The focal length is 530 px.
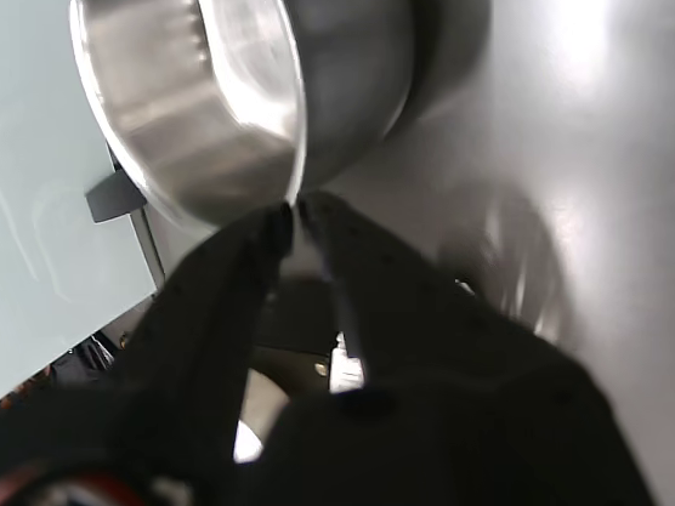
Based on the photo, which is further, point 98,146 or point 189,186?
point 98,146

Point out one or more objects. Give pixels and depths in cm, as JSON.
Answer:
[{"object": "pan", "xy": [193, 97], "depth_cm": 34.5}]

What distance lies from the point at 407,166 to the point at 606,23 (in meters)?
0.150

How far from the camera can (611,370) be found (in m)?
0.263

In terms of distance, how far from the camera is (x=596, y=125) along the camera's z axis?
0.206 metres

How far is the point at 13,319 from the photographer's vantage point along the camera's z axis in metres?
0.510

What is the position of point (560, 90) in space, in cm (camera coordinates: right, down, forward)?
(10.1, -7.4, 21.0)

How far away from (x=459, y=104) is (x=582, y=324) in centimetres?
13.8

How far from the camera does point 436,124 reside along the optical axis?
0.882 feet

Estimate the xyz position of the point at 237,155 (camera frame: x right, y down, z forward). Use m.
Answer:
(-0.066, -0.064, 0.339)

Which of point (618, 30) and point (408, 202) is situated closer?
point (618, 30)

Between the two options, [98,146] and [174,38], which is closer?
[174,38]

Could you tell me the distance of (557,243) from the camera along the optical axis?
10.00 inches

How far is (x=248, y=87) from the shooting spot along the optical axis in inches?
13.38

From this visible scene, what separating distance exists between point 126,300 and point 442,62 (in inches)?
20.63

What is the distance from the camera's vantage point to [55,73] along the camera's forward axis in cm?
46.4

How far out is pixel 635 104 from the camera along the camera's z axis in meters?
0.187

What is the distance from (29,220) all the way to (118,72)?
0.277 meters
